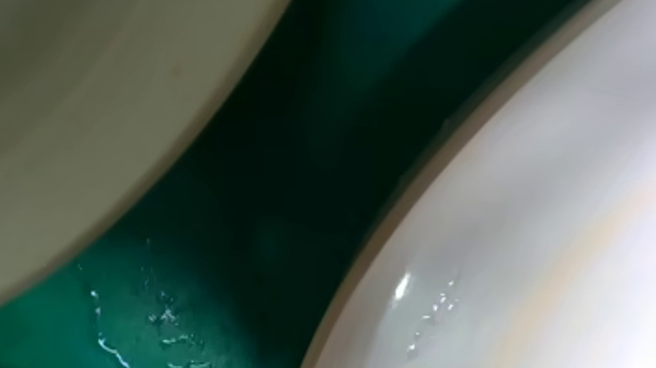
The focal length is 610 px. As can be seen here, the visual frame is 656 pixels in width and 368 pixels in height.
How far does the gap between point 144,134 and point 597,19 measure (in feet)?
0.18

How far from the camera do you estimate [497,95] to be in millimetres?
78

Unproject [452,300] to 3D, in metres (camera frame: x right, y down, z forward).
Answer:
(0.019, 0.018, 0.091)

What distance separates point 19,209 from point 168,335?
3.6 centimetres

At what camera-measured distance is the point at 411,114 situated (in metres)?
0.08

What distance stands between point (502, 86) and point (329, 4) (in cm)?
2.3

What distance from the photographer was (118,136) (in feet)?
0.20

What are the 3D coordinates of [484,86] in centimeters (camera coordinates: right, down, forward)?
(1.9, -1.2, 7.7)

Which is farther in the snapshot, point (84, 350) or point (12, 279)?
point (84, 350)

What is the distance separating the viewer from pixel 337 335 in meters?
0.09

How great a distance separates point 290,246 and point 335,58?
2.8 cm

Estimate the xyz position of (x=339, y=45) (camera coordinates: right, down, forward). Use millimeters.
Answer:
(1, -17, 78)

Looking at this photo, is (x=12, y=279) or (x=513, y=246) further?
(x=513, y=246)

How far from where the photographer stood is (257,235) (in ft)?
0.29

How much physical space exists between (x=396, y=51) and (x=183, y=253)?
0.04 metres

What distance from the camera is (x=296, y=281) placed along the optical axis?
0.09 metres

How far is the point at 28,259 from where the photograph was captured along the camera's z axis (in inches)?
2.47

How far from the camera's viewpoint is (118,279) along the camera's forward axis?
0.09m

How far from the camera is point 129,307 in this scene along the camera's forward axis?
0.09 metres

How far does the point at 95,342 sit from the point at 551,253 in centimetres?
7.1
